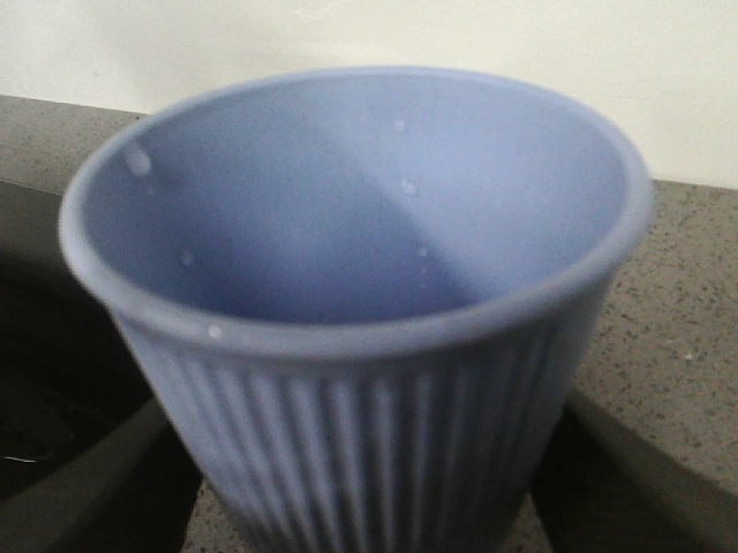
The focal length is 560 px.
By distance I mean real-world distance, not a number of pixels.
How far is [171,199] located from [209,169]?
11mm

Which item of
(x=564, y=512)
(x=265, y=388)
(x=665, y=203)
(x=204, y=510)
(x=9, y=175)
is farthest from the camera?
(x=9, y=175)

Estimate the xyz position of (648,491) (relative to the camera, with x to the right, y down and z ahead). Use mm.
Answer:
(36, 29, 74)

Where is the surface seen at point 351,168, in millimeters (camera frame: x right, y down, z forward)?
(-5, -22, 129)

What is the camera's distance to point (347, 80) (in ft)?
0.406

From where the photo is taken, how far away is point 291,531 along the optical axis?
0.089 m

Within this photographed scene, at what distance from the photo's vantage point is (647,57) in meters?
0.243

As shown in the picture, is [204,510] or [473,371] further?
[204,510]

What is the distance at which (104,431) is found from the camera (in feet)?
0.634

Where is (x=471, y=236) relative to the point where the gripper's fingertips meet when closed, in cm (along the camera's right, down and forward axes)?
(2.1, -3.8, 0.8)

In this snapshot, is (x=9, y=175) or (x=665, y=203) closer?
(x=665, y=203)

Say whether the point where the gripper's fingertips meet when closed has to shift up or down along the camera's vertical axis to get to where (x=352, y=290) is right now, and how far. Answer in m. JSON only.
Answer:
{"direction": "up", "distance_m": 0.025}

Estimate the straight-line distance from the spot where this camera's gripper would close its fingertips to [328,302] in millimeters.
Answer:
37

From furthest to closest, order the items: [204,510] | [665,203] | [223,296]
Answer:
[665,203] → [204,510] → [223,296]

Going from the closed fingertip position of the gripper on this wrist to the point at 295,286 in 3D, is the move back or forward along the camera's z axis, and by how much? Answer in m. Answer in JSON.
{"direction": "forward", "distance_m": 0.022}

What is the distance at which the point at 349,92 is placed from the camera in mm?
125

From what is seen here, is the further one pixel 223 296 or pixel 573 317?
pixel 223 296

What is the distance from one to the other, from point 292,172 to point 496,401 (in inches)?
2.93

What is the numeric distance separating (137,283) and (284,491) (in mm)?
42

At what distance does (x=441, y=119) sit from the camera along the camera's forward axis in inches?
4.85

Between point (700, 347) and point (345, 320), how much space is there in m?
0.129

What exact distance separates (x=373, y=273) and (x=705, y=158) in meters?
0.200

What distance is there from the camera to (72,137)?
1.305ft

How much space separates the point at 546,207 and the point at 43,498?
0.296 feet

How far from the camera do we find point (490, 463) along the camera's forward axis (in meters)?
0.083

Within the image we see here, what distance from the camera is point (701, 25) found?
0.743ft

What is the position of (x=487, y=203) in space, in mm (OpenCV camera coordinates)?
(24, -13, 120)
